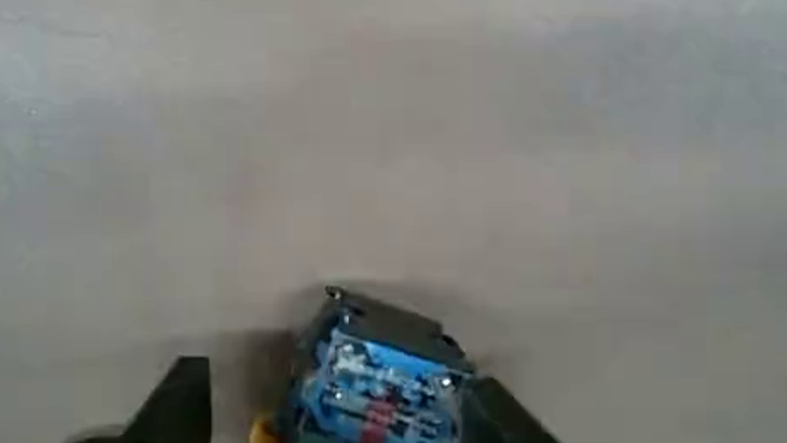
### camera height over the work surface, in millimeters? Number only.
154

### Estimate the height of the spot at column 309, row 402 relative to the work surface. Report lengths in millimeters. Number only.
16

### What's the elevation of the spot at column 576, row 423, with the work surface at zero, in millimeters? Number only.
0

